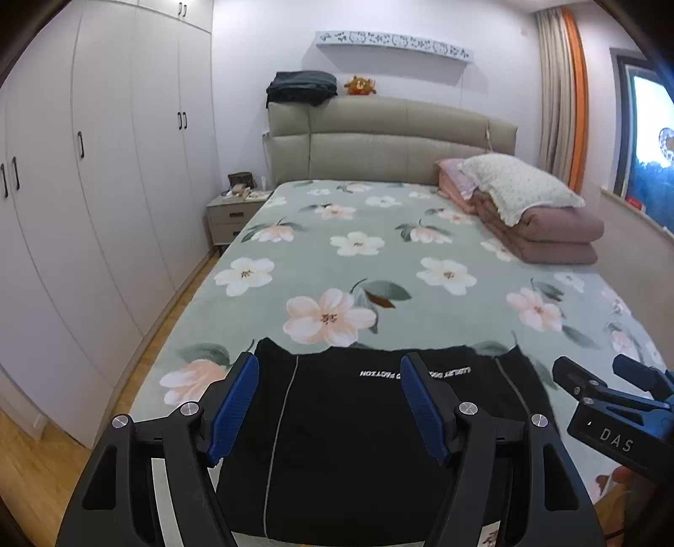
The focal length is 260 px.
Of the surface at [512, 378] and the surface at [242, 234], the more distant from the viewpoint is the surface at [242, 234].
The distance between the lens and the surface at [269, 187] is 1.881 m.
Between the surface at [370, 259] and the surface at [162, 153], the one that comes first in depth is the surface at [370, 259].
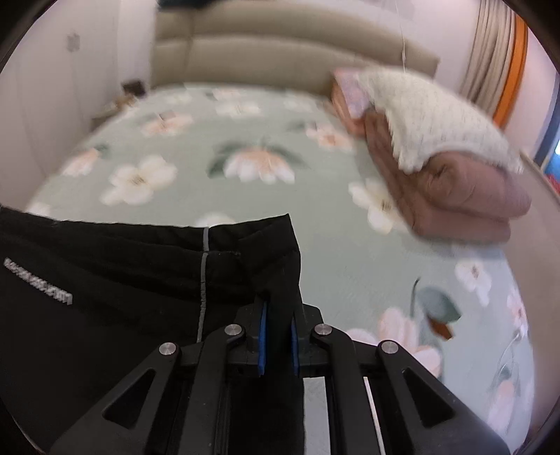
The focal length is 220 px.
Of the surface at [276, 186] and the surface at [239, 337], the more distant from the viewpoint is the surface at [276, 186].
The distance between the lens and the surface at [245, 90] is 1.022 m.
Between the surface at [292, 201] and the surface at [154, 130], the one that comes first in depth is the surface at [292, 201].
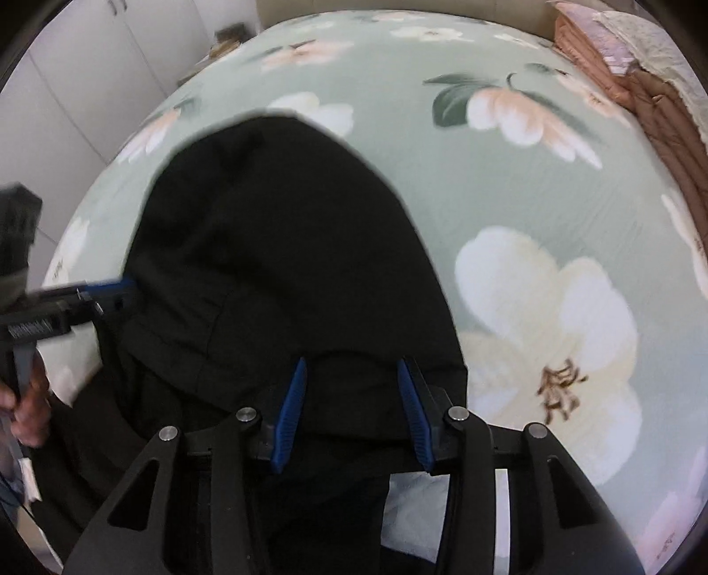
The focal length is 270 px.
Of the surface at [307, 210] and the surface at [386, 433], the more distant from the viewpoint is the surface at [307, 210].
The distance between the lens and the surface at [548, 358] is 0.129 m.
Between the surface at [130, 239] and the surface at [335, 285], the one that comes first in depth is the surface at [335, 285].
